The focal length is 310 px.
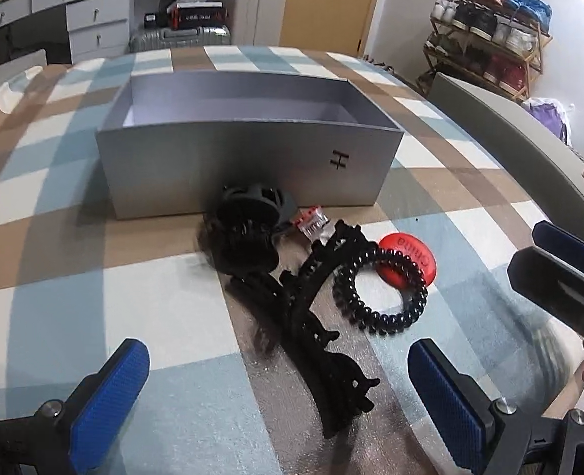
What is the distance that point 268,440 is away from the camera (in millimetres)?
107

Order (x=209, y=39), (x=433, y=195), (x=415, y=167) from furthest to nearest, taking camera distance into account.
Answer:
(x=209, y=39), (x=415, y=167), (x=433, y=195)

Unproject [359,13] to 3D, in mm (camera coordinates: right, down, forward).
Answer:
(552, -1773, 1912)

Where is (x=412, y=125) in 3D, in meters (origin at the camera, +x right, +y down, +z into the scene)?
(0.160, -0.149, 0.365)

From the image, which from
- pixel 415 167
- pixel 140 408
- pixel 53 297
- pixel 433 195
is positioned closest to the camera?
pixel 140 408

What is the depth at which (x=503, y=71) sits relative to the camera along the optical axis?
102.5 cm

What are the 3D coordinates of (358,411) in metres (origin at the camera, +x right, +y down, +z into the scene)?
(0.031, 0.077, 0.120)

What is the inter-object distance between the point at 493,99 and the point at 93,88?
706mm

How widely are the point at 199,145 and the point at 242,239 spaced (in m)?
0.056

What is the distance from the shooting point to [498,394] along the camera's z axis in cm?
13.3

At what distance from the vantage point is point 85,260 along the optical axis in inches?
5.86

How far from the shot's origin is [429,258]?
0.188 meters

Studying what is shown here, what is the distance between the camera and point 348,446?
10.9 centimetres

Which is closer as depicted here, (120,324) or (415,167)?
(120,324)

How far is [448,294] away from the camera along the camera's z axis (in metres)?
0.179

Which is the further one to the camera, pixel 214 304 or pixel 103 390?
pixel 214 304

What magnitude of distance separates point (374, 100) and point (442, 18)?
1405mm

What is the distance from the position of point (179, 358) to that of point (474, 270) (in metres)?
0.203

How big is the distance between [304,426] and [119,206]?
0.159 metres

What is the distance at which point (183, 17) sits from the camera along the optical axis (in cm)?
106.3

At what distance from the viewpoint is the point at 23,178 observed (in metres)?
0.186

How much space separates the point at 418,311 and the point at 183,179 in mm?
153

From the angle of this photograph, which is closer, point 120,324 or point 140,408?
point 140,408
